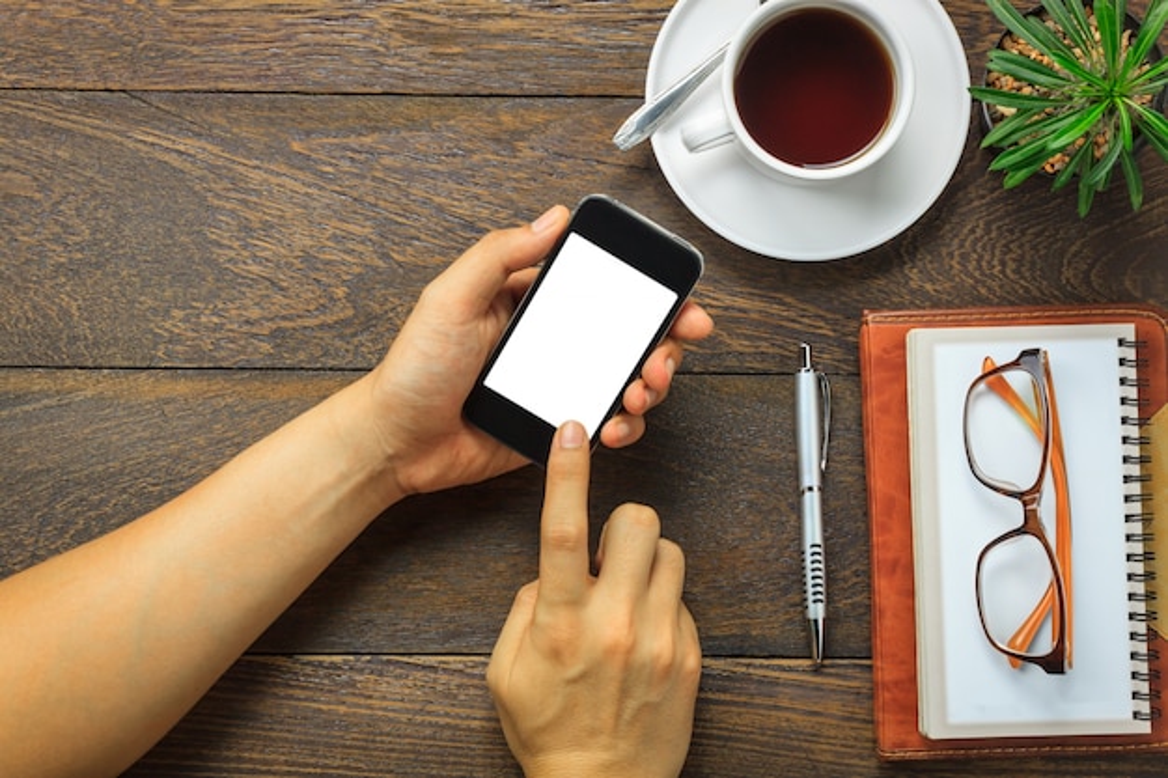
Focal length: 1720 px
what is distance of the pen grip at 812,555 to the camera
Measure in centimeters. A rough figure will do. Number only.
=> 78
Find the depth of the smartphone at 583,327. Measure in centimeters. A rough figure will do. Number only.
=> 75
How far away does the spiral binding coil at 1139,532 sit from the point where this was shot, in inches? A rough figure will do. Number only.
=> 31
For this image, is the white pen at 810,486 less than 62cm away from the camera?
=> nope
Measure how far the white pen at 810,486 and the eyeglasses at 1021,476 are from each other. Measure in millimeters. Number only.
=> 95
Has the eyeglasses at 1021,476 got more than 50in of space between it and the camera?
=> nope
